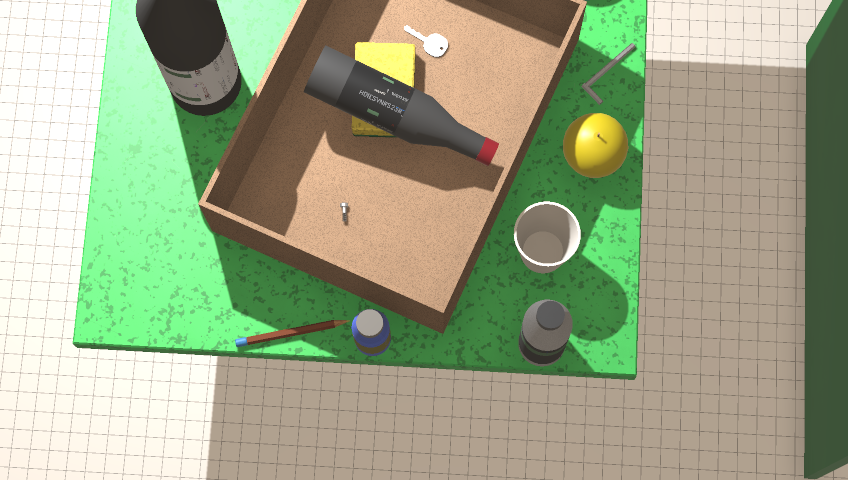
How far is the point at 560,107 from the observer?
2026 millimetres

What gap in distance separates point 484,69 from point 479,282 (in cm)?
26.3

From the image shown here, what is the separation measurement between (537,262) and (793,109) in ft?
3.672

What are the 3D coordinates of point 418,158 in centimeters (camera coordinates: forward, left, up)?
(200.9, 0.7, 9.7)

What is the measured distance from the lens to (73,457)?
272.8 cm

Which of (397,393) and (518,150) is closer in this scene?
(518,150)

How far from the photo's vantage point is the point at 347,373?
108.57 inches

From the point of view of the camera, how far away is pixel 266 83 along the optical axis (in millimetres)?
1917

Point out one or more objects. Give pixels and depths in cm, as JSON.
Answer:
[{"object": "pencil", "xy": [289, 332], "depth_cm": 195.2}]

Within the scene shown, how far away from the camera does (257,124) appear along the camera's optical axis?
77.08 inches

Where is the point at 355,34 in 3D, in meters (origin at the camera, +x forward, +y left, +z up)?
(2.048, 0.083, 0.250)

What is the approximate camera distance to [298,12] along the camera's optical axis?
6.335 ft

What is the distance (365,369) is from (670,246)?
54.7 cm

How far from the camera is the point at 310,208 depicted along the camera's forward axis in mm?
1995

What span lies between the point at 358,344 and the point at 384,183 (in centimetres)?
20.8

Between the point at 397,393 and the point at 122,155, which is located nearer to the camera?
the point at 122,155

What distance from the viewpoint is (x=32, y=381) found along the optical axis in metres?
2.759

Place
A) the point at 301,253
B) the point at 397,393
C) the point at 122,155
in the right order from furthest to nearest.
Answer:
the point at 397,393 → the point at 122,155 → the point at 301,253
